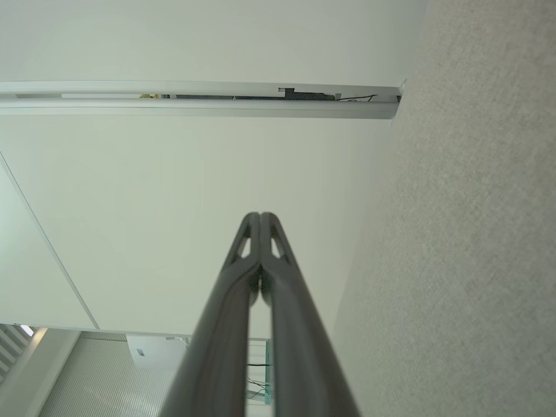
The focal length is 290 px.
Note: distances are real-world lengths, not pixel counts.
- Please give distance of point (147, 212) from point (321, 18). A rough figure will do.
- 65 centimeters
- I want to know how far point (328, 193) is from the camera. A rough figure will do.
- 78 centimeters
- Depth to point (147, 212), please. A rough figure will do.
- 81 centimeters
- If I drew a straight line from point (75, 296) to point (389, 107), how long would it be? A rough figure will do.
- 123 centimeters
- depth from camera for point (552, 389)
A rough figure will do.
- 14 centimeters
